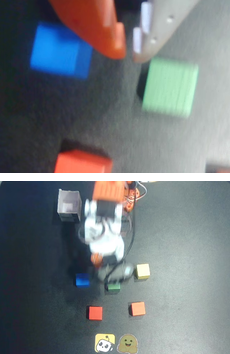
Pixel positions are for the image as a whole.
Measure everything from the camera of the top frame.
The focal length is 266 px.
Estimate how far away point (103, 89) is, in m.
0.20
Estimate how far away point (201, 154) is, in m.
0.19
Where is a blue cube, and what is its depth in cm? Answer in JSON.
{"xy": [60, 48], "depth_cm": 17.3}
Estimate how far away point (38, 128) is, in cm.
20.4
